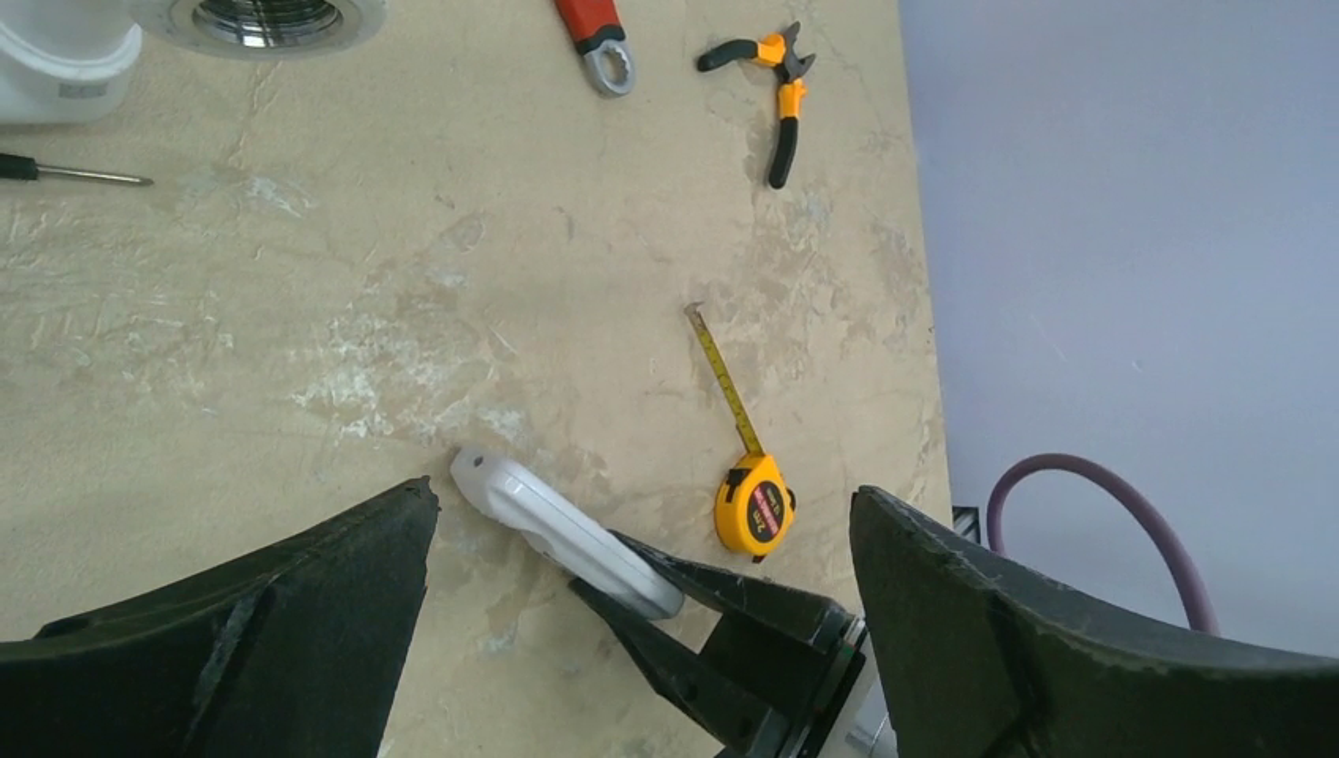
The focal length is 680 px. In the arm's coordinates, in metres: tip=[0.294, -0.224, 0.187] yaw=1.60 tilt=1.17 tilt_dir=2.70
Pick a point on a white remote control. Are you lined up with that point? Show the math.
White remote control: pixel (504, 490)
Spot straight below the gripper: (337, 480)
Error right in the image ≈ 0.052 m
Error up in the image ≈ -0.004 m
Image right, in the arm's axes = (cos(yaw), sin(yaw)) = (cos(1.60), sin(1.60)) = (-0.029, 1.000)
Image up, in the arm's axes = (-sin(yaw), cos(yaw)) = (-1.000, -0.029)
Move = error right · image right + error up · image up = 0.052 · (-0.029, 1.000) + (-0.004) · (-1.000, -0.029) = (0.002, 0.052) m
Target = tip + move = (0.294, -0.224) + (0.002, 0.052) = (0.296, -0.172) m
Length of the move = √(0.002² + 0.052²) = 0.052 m
Lined up (within 0.02 m)? 0.052 ≥ 0.02, so no
